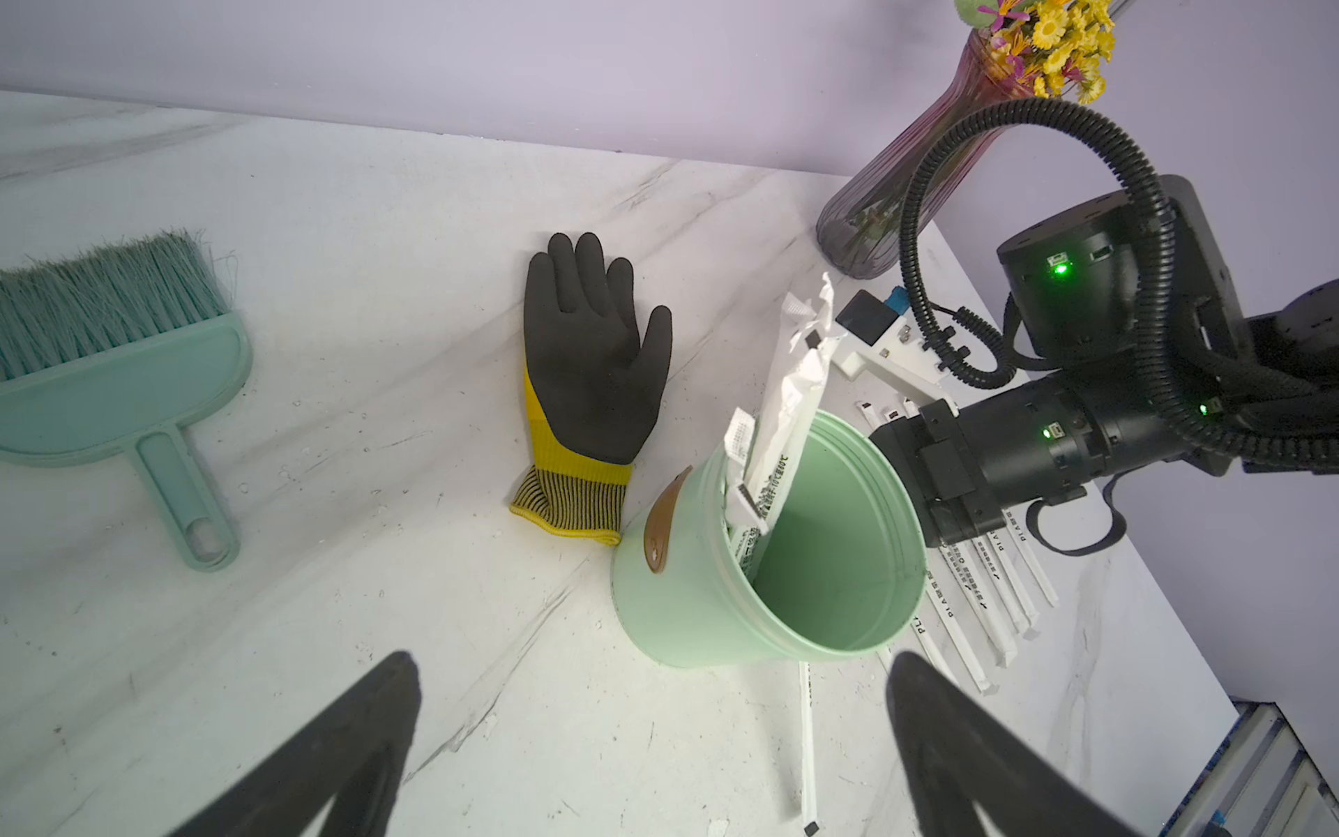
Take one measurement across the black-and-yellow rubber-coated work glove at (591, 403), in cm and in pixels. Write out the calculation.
Actual span ≈ 22.3 cm
Opposite edges: (583, 537), (602, 252)
Span in pixels = sqrt((602 - 583)^2 + (537 - 252)^2) = 286 px
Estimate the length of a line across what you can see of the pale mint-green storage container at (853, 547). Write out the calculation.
Actual span ≈ 17.8 cm
Opposite edges: (619, 616), (911, 507)
Span in pixels = sqrt((911 - 619)^2 + (616 - 507)^2) = 312 px
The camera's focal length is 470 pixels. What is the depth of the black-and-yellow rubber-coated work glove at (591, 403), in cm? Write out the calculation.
Depth = focal length * actual span / span in pixels = 470 * 22.3 / 286 = 36.6 cm
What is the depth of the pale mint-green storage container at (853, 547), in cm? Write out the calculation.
Depth = focal length * actual span / span in pixels = 470 * 17.8 / 312 = 26.8 cm
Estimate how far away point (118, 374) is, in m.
0.255
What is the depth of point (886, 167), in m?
0.487
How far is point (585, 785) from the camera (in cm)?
26.2
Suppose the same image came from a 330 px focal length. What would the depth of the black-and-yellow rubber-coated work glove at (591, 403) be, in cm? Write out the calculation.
Depth = focal length * actual span / span in pixels = 330 * 22.3 / 286 = 25.7 cm
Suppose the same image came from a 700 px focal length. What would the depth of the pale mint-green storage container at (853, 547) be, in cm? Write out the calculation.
Depth = focal length * actual span / span in pixels = 700 * 17.8 / 312 = 39.9 cm
